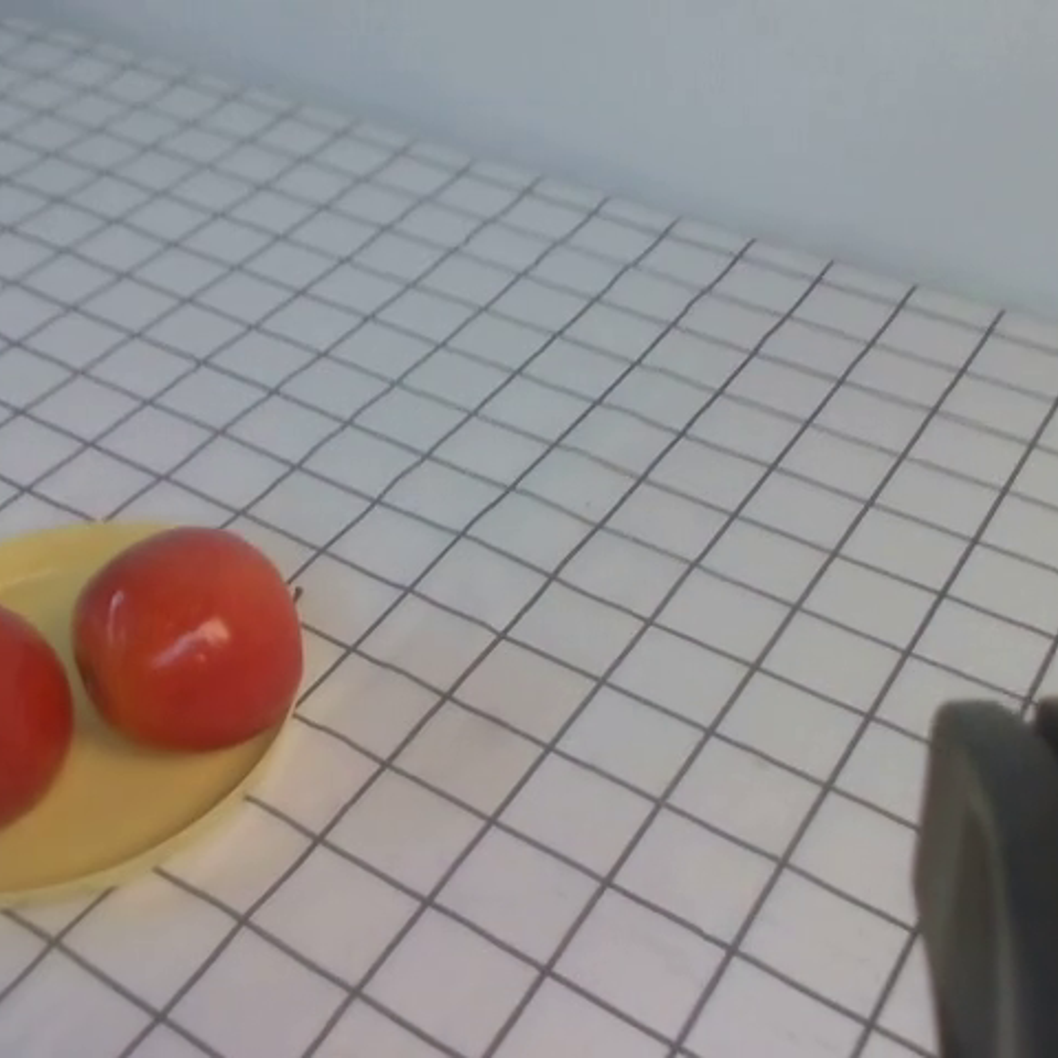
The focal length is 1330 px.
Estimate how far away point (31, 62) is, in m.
0.927
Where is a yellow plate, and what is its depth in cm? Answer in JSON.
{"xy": [122, 805], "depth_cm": 45.6}
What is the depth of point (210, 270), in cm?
72.3
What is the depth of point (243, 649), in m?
0.451
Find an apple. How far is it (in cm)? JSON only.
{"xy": [186, 629], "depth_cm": 44.3}
